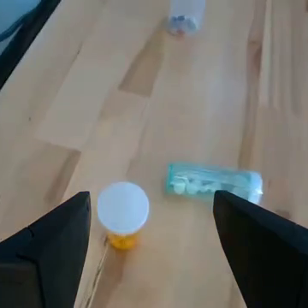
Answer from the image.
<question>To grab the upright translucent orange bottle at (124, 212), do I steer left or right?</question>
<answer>left</answer>
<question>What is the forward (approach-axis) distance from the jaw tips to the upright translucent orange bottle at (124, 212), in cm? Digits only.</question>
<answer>2.3</answer>
